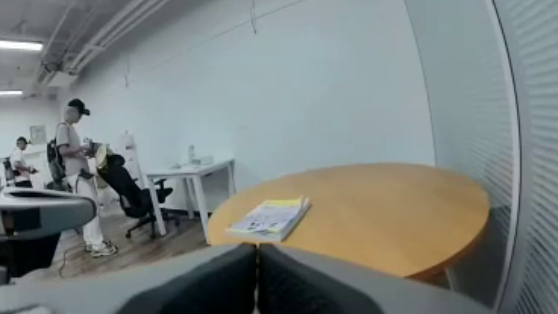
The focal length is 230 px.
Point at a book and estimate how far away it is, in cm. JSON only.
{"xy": [273, 219], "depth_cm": 67.8}
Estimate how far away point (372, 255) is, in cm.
41.7
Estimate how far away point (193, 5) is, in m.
2.706
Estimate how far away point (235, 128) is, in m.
2.504
